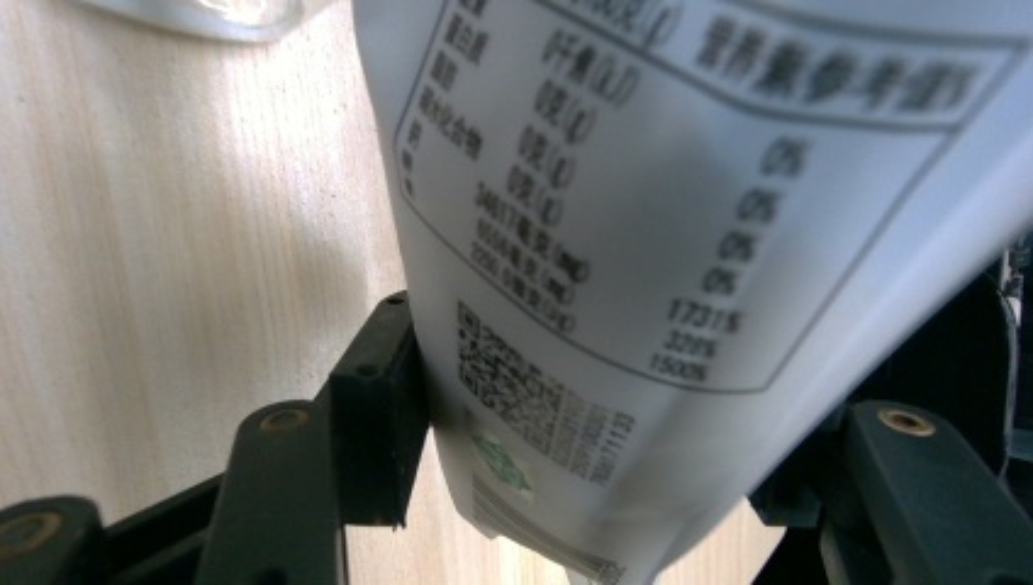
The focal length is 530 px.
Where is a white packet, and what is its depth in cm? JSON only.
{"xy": [712, 181], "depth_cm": 4.1}
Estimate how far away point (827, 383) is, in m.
0.052
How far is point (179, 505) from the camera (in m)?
0.065
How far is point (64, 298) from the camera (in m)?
0.118
